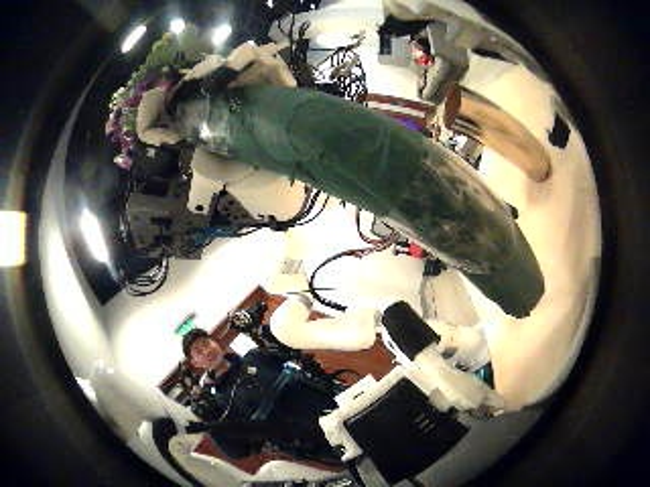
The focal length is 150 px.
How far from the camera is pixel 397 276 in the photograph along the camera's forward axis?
2115mm

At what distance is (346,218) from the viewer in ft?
8.15

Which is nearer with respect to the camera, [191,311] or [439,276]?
[191,311]

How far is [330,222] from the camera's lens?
245.3 centimetres

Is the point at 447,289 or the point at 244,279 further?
the point at 244,279

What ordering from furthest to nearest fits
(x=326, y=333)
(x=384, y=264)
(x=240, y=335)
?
(x=384, y=264), (x=240, y=335), (x=326, y=333)

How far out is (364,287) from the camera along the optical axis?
2053 millimetres

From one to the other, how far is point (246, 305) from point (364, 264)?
1.67 meters

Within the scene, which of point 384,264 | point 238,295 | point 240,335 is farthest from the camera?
point 384,264

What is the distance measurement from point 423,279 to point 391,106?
3850 mm

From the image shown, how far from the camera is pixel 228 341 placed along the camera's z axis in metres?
1.18

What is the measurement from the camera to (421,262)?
2209mm

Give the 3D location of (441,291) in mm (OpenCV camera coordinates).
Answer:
(1445, 616, 1489)

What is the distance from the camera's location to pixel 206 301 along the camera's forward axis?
1426mm

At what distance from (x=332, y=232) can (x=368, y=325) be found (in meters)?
2.01

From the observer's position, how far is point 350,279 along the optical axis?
2114 mm

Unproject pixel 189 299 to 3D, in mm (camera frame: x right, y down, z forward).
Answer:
(-1558, 704, 1384)

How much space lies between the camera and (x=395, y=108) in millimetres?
2701

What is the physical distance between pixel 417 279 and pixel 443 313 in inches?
32.29

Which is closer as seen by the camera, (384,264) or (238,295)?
(238,295)

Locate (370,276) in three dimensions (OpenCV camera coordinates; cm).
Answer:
(71.1, 53.5, 212.7)

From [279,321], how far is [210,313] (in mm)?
1522

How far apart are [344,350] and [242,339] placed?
141.4 cm
